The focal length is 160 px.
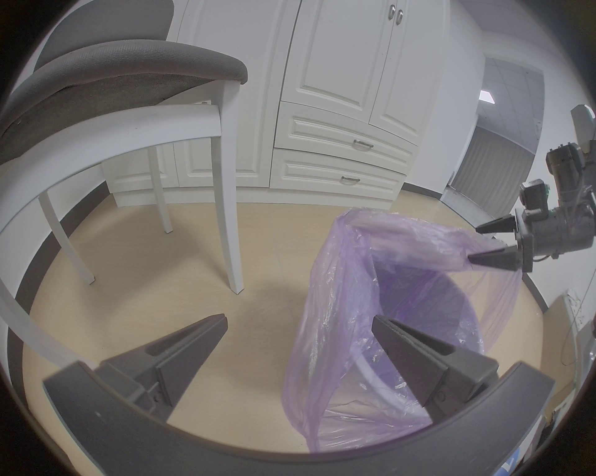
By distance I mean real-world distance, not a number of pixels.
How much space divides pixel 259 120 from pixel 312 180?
35.1 centimetres

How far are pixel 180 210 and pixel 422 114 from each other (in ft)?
4.23

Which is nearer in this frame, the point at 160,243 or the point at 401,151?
the point at 160,243

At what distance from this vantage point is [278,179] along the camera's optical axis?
69.1 cm

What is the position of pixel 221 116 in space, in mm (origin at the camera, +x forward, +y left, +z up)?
(150, 89, 145)

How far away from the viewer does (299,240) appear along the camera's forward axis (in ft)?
1.93

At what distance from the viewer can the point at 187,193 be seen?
62.0 centimetres

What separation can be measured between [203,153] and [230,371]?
0.70 metres

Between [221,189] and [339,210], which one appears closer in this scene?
[221,189]

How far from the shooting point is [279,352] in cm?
29.4

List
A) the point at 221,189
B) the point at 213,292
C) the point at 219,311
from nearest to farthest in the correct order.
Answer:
the point at 221,189 → the point at 219,311 → the point at 213,292

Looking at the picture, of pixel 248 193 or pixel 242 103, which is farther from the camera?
pixel 248 193

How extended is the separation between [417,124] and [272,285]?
40.73 inches

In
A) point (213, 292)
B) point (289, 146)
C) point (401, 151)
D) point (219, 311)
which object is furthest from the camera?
point (401, 151)

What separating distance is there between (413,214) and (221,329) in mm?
1370

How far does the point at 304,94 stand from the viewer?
1.541 ft

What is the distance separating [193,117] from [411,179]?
205.4 cm

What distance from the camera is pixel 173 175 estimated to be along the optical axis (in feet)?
1.78

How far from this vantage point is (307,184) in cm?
73.9

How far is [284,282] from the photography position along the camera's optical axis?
437mm

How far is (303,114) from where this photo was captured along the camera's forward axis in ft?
1.70

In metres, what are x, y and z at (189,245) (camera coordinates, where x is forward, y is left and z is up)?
(0.470, 0.356, -0.021)

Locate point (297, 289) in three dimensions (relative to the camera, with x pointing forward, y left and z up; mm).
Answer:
(428, -1, -137)
